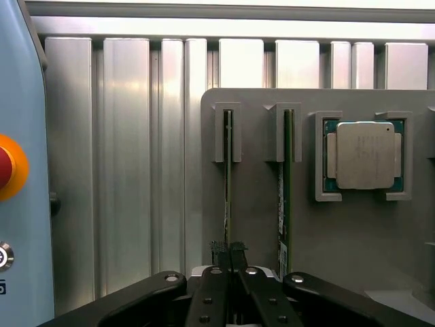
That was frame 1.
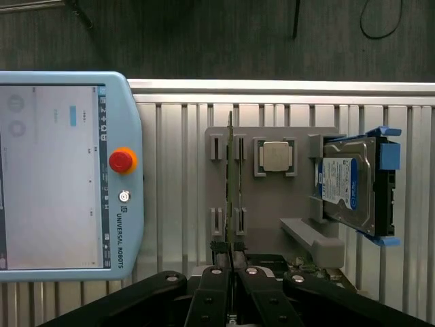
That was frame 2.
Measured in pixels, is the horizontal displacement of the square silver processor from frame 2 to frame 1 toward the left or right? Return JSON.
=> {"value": "right"}
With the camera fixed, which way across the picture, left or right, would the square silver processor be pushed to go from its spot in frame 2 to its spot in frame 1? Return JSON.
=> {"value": "right"}
